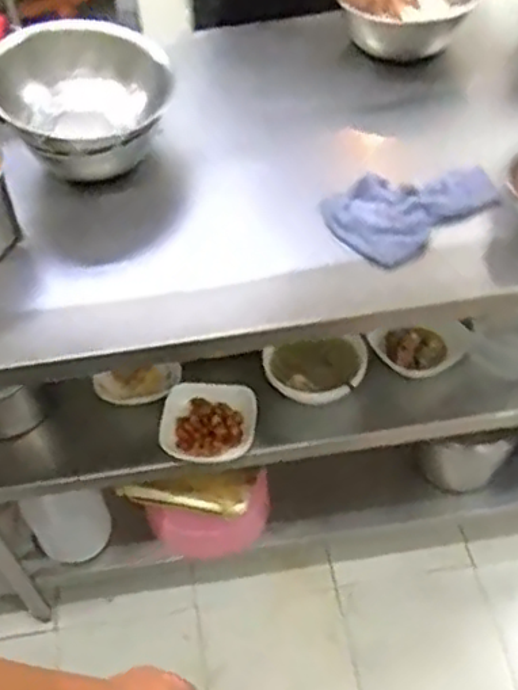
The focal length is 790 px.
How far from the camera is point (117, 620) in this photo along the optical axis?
1.715 m

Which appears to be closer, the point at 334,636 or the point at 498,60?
the point at 498,60

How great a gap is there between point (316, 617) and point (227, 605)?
20.8cm

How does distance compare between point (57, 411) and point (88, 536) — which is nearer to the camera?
point (57, 411)

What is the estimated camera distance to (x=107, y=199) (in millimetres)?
1214

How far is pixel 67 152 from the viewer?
3.678 feet

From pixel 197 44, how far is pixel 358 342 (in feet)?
2.410

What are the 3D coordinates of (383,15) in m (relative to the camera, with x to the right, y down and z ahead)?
(0.199, -0.527, 1.391)

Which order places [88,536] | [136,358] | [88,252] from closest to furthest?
[136,358] → [88,252] → [88,536]

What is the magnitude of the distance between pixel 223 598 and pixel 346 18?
3.949 ft

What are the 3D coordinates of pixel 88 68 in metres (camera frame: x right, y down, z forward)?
(-0.252, -0.399, 1.219)

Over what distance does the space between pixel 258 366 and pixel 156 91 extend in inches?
17.80

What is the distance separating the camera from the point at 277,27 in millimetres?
1575

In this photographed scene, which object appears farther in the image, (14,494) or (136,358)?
(14,494)

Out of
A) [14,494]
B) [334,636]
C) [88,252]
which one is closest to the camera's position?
[88,252]

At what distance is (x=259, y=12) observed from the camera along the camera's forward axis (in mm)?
1548

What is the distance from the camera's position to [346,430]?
53.34 inches

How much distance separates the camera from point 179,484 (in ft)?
4.525

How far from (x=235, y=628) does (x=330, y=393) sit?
27.13 inches

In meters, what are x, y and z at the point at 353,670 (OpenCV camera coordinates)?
(0.205, 0.706, 1.638)

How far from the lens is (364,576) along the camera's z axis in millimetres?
1752

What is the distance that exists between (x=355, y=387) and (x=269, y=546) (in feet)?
1.622

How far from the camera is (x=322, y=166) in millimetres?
1356
